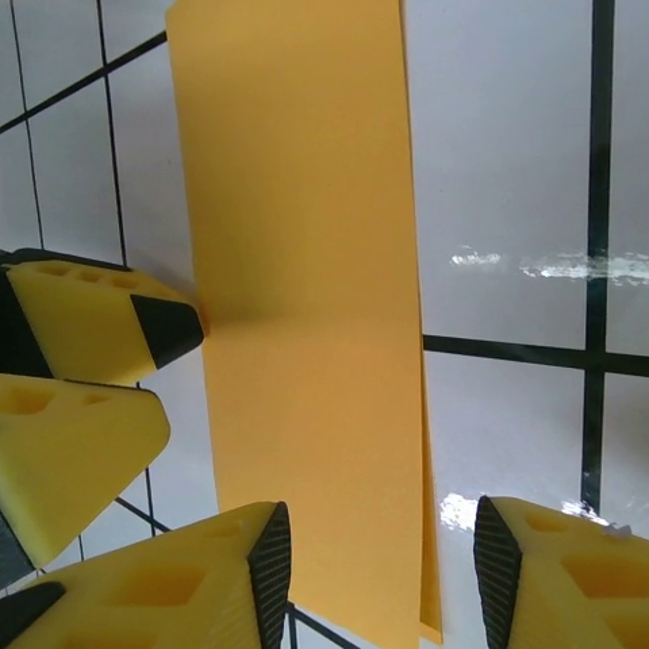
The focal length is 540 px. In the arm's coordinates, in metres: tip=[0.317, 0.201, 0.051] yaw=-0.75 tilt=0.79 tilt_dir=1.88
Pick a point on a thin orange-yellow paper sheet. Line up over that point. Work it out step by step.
Thin orange-yellow paper sheet: at (292, 88)
Spot straight below the gripper: (496, 463)
Offset right in the picture ≈ -0.060 m
Offset up in the picture ≈ 0.096 m
Picture right, in the arm's axes = (cos(yaw), sin(yaw)) = (cos(-0.75), sin(-0.75)) = (0.732, -0.682)
Picture up, in the arm's axes = (-sin(yaw), cos(yaw)) = (0.682, 0.732)
Move = offset right × picture right + offset up × picture up = -0.060 × (0.732, -0.682) + 0.096 × (0.682, 0.732) = (0.022, 0.111) m
New position = tip + move = (0.317, 0.201) + (0.022, 0.111) = (0.339, 0.312) m
Distance to move = √(0.022² + 0.111²) = 0.113 m
Lined up before the move (within 0.02 m)? 0.113 ≥ 0.02, so no
